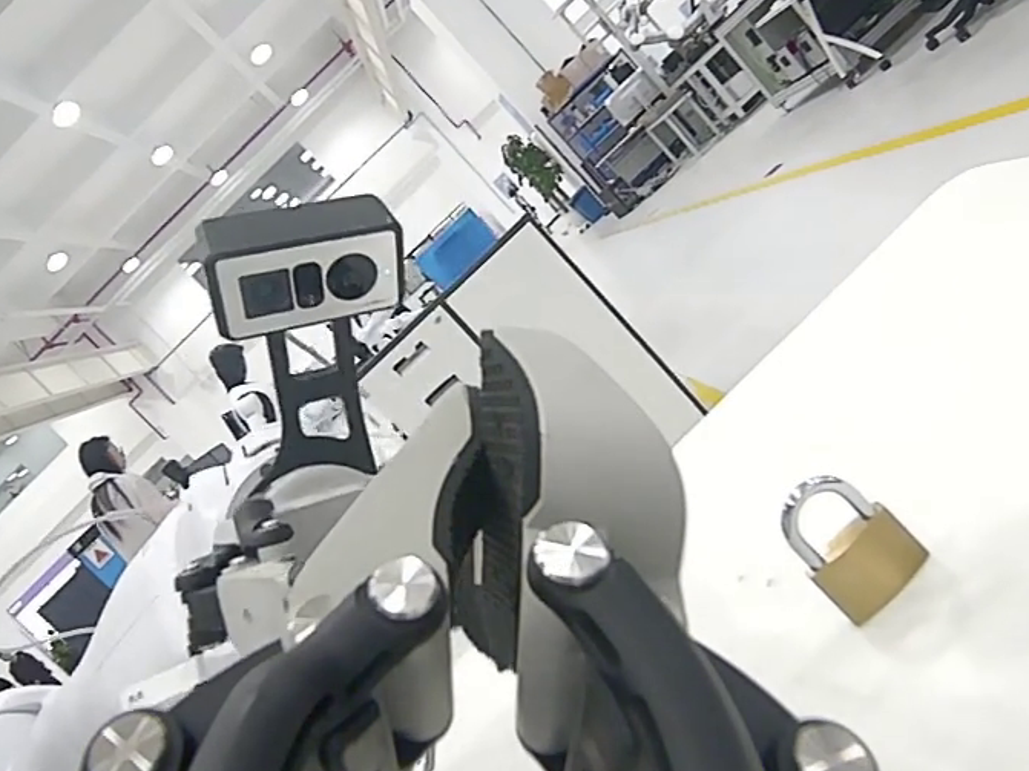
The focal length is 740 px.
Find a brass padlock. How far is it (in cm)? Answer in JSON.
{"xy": [873, 560], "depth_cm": 31.1}
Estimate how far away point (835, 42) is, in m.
3.939
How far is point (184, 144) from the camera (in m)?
5.652
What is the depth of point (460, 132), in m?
5.997
